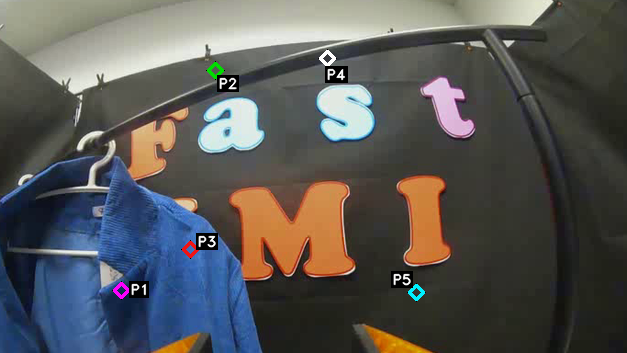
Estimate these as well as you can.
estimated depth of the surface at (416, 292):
83 centimetres
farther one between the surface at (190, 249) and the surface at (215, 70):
the surface at (215, 70)
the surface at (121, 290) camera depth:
28 centimetres
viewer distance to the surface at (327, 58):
29 centimetres
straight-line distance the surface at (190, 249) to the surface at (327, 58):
32 centimetres
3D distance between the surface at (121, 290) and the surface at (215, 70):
102 centimetres
